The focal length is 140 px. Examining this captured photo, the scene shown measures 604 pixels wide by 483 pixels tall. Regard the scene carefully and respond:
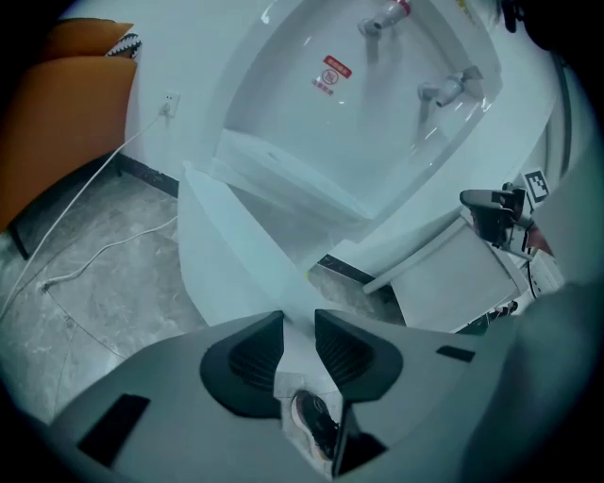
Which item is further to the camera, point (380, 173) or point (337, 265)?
point (337, 265)

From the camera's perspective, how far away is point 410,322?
0.635 m

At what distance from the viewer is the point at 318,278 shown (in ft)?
2.448

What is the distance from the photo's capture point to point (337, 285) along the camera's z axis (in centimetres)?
79.5

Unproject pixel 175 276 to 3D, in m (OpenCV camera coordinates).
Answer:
(-0.407, 0.117, 0.366)

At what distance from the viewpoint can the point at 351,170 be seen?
197 mm

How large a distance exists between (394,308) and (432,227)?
0.719m

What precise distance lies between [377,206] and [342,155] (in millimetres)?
109

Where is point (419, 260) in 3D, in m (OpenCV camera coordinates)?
(0.703, 0.118, 0.694)

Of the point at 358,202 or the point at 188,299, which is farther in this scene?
the point at 188,299

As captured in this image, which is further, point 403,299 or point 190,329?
point 403,299

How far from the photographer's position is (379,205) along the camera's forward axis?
22.9cm

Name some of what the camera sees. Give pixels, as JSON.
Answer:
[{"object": "open cabinet door", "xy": [227, 255]}]

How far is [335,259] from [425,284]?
55.5cm

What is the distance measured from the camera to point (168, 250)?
15.62 inches

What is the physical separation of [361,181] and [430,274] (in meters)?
0.825

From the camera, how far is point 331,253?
76.3 cm

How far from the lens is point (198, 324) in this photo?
0.327 metres
